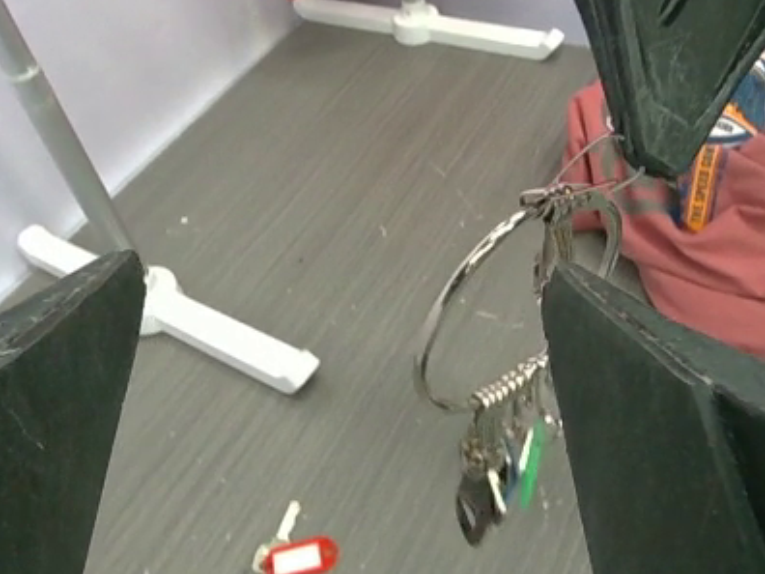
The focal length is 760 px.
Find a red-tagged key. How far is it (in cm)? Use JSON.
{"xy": [288, 561], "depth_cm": 48.8}
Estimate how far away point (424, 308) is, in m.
0.62
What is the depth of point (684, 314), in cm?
53.6
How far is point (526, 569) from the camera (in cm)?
45.8
